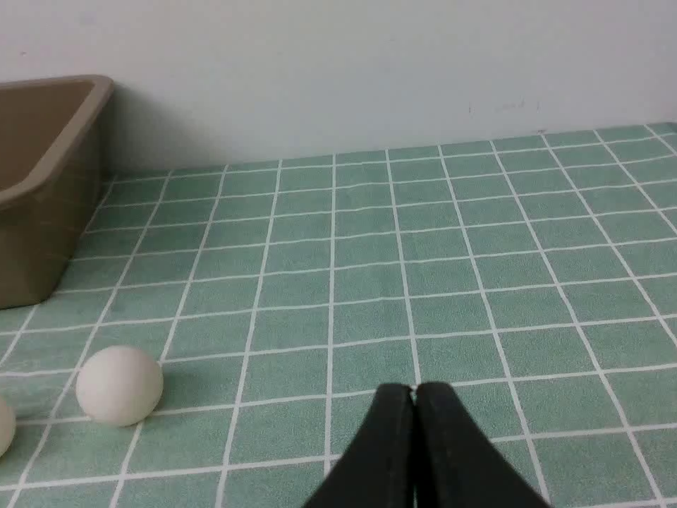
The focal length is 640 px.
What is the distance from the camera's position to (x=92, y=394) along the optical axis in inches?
12.73

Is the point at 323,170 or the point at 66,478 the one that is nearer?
the point at 66,478

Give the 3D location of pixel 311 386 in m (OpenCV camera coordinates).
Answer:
(-0.015, 0.072, 0.347)

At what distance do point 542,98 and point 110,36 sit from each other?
0.369 meters

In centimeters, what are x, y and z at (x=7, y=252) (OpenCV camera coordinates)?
(-20.0, -0.1, 40.8)

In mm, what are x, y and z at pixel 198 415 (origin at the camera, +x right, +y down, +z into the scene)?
(-72, 84, 338)

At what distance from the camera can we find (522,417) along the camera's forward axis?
0.310m

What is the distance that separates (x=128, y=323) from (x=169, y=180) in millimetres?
203

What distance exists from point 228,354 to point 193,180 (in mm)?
244

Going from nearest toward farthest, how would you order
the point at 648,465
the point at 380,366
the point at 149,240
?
the point at 648,465
the point at 380,366
the point at 149,240

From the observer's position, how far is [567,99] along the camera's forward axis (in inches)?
22.26

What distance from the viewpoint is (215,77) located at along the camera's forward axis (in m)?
0.558

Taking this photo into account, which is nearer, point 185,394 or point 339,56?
point 185,394

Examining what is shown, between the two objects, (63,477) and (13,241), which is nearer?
(63,477)

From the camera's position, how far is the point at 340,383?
345mm

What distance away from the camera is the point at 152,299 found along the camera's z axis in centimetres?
43.1

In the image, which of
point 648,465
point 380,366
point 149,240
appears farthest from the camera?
point 149,240

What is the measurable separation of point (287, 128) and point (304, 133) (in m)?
0.016

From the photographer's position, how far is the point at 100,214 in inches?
21.28

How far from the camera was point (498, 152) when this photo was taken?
560 mm

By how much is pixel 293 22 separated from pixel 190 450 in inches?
14.01

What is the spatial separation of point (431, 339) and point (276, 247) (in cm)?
15.3

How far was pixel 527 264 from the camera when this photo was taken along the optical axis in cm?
41.5
